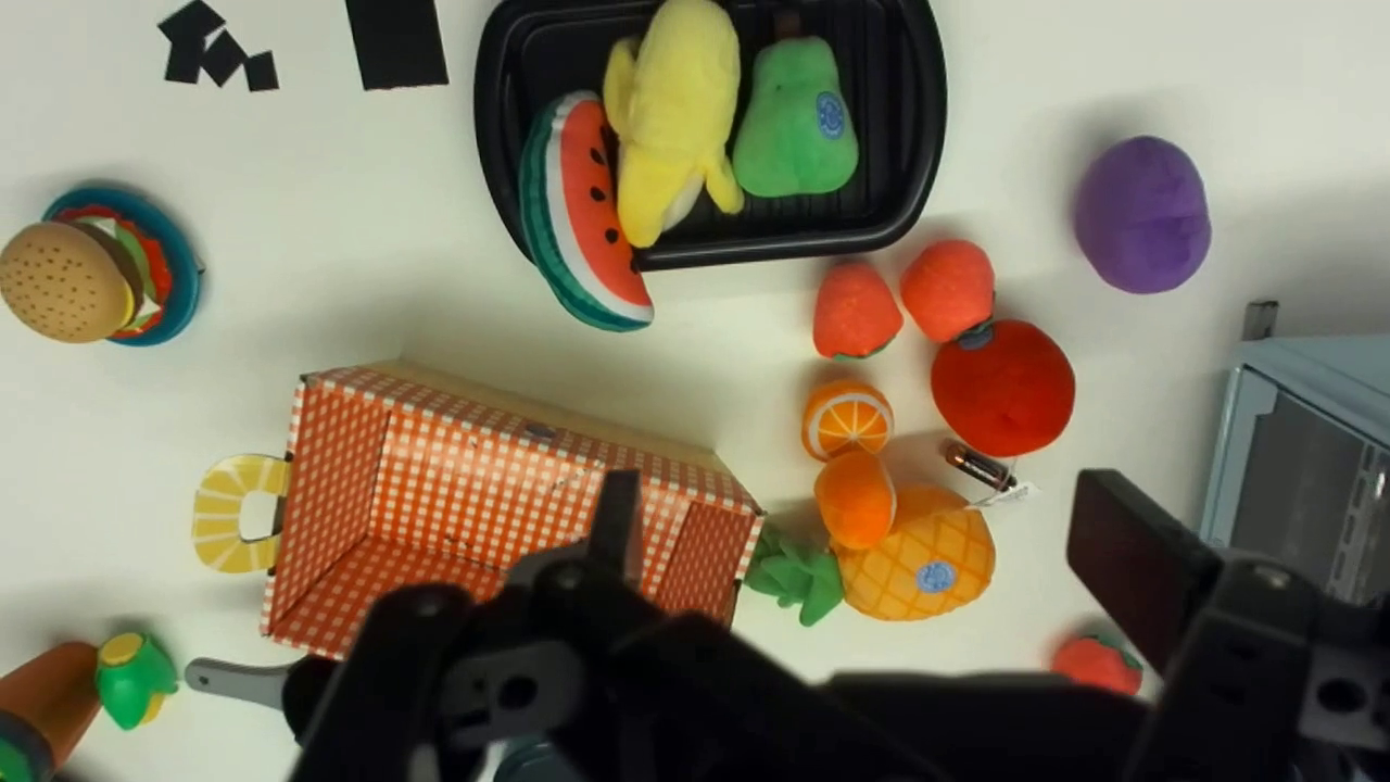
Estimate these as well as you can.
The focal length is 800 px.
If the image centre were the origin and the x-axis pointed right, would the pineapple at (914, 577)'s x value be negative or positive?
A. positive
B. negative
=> A
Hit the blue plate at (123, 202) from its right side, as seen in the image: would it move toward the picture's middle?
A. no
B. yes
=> A
